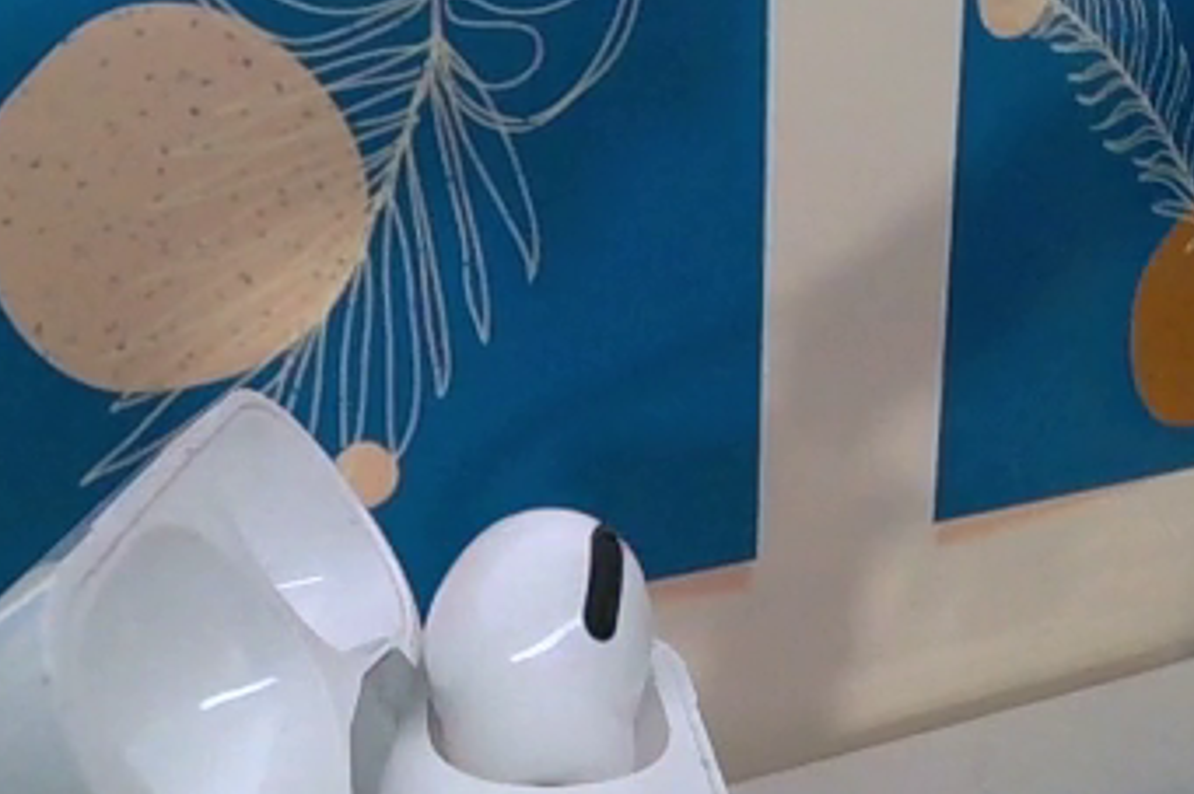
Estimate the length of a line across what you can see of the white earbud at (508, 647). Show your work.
Actual size ≈ 1.4 cm
Endpoints: (425, 647), (649, 647)
Apparent size = 649 − 425 = 224 px
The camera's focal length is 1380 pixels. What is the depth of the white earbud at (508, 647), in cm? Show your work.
Depth = focal length × actual size / apparent size = 1380 × 1.4 / 224 = 8.6 cm
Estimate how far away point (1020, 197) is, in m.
0.799
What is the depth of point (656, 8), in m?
0.675
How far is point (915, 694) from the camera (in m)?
0.869
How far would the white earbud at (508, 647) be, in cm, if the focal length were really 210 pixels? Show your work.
Depth = focal length × actual size / apparent size = 210 × 1.4 / 224 = 1.3 cm
